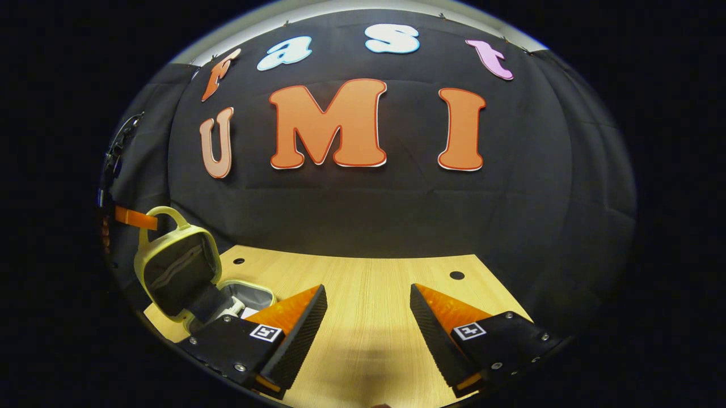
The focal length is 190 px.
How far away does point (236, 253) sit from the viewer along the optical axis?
616mm

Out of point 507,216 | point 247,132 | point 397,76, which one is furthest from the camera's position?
point 507,216

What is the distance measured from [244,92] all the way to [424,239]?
2.893 feet

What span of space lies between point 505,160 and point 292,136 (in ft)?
2.20

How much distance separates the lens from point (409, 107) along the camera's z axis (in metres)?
0.42

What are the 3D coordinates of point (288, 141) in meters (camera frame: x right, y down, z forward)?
(-0.218, -0.224, 0.465)

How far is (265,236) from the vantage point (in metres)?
0.62

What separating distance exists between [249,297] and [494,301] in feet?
2.24

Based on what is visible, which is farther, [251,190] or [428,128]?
[251,190]

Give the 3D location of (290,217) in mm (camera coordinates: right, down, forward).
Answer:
(-246, 33, 577)

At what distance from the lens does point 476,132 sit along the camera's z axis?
42.8 centimetres

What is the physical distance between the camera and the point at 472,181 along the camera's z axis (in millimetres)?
484

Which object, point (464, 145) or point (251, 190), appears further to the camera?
point (251, 190)

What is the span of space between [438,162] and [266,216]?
1.945 ft

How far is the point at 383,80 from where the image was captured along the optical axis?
392 millimetres

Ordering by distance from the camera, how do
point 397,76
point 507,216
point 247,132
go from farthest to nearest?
point 507,216 > point 247,132 > point 397,76

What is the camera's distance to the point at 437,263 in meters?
0.58

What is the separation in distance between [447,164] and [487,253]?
44.0cm

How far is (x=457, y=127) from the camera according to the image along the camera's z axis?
1.403 ft

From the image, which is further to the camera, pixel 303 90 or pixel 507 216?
pixel 507 216

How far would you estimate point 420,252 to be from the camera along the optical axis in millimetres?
607

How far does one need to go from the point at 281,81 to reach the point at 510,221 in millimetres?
971

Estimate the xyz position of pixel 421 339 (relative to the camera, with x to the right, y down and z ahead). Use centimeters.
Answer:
(12.6, 32.3, 28.7)
